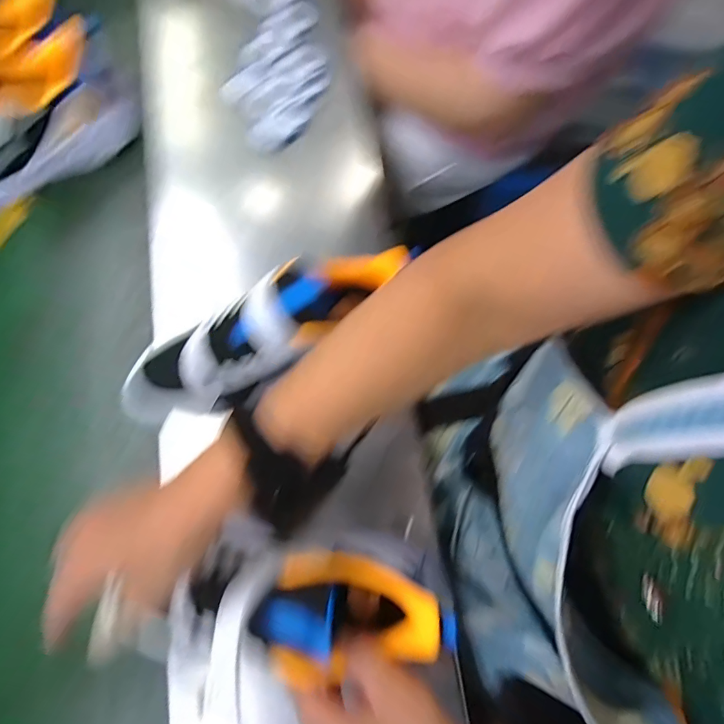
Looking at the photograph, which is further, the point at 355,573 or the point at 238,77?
the point at 238,77

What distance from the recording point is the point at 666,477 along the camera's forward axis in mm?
162

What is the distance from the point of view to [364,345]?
249mm

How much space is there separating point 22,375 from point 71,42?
0.49 m

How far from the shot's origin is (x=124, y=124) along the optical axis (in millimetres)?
486

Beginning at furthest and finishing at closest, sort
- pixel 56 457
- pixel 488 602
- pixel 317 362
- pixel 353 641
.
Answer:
pixel 56 457 > pixel 488 602 > pixel 353 641 > pixel 317 362

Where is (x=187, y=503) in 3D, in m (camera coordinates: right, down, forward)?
(-0.096, 0.078, 0.242)

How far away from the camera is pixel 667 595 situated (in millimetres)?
174

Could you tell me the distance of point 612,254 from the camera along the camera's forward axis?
17.0 cm

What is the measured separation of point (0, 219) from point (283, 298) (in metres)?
0.38

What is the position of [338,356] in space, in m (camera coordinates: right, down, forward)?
(-0.013, -0.003, 0.249)

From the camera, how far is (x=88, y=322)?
76.9cm

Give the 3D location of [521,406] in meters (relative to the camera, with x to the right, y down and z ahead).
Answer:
(0.122, 0.034, 0.336)

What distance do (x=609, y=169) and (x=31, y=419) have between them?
0.79 m

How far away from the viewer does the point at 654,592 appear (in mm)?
177

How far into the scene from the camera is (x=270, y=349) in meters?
0.34

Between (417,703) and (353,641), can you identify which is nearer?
(417,703)

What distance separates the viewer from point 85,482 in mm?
664

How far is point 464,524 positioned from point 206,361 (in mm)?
277

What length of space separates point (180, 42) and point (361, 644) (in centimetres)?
66.7

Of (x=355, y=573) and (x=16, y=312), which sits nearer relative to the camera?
(x=355, y=573)

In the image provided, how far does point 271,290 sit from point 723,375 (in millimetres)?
275

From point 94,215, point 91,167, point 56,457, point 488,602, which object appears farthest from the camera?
point 94,215
